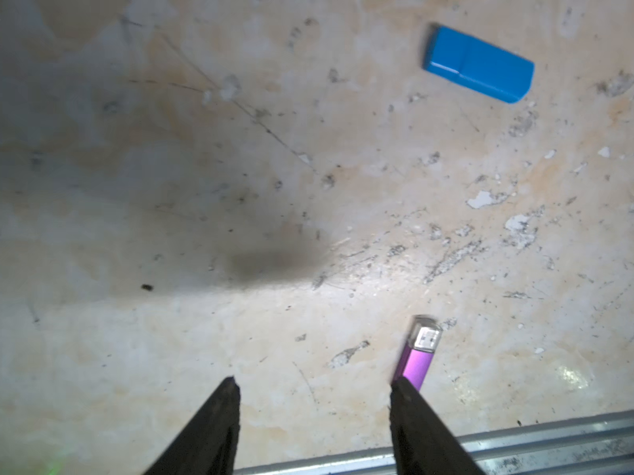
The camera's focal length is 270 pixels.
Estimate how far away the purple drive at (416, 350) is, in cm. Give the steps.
Physical size ≈ 1.8 cm
Edge pixels: (404, 346), (432, 356)
Size in the image = √((432 - 404)² + (356 - 346)²) = 30 px
Distance from the camera = focal length · physical size / size in the image = 270 · 1.8 / 30 = 16.2 cm
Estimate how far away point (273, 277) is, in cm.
14.3
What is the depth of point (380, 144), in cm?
13.1
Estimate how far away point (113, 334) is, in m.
0.14
